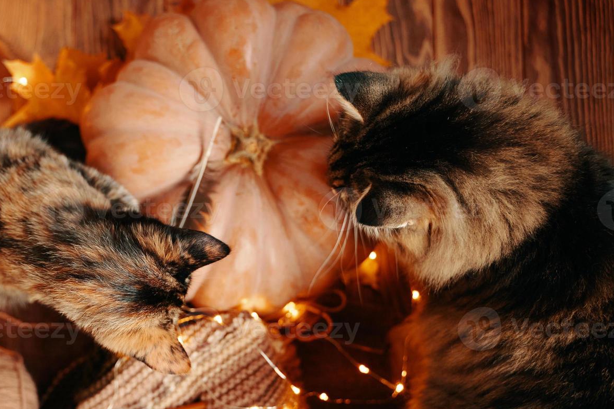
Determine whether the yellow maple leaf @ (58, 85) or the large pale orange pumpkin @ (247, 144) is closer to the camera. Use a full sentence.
Of the two, the yellow maple leaf @ (58, 85) and the large pale orange pumpkin @ (247, 144), the one nearest the camera is the large pale orange pumpkin.

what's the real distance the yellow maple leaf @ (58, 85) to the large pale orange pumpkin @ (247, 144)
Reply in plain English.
Straight-line distance, the yellow maple leaf @ (58, 85) to the large pale orange pumpkin @ (247, 144): 24.8 centimeters.

